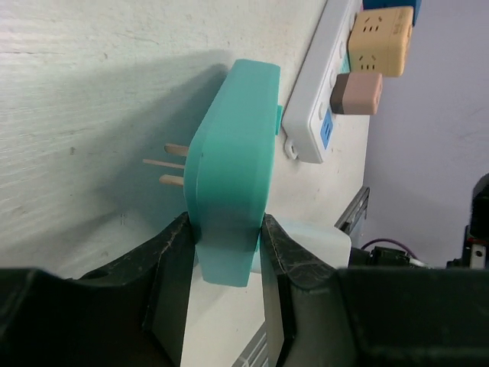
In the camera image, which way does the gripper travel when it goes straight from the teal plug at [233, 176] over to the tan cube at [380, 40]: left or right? right
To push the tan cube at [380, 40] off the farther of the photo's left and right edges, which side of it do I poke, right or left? right
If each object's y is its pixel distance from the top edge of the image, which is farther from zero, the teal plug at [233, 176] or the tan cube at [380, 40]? the teal plug
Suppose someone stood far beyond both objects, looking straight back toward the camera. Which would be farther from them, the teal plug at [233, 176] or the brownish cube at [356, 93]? the teal plug
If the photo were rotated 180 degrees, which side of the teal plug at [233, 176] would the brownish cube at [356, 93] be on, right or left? left
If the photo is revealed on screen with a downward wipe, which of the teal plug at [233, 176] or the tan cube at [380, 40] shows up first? the tan cube
